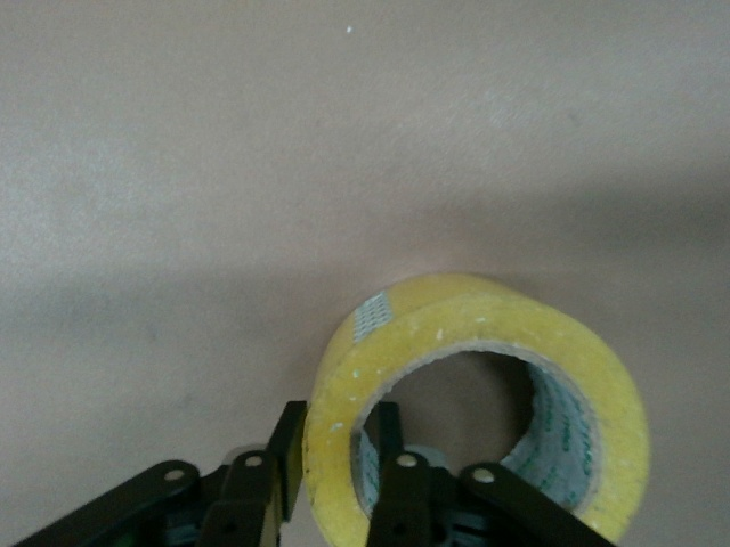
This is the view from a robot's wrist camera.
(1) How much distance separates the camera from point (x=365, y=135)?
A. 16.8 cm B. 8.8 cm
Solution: A. 16.8 cm
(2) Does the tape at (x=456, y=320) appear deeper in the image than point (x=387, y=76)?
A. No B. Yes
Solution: A. No
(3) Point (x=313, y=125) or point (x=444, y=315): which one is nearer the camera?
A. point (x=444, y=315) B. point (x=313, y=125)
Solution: A. point (x=444, y=315)
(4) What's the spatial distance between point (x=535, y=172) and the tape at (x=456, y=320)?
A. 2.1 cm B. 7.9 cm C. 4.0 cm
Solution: B. 7.9 cm
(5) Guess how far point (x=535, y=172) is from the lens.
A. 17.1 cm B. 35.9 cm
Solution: A. 17.1 cm
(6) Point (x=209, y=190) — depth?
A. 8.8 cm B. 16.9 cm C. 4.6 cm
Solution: B. 16.9 cm
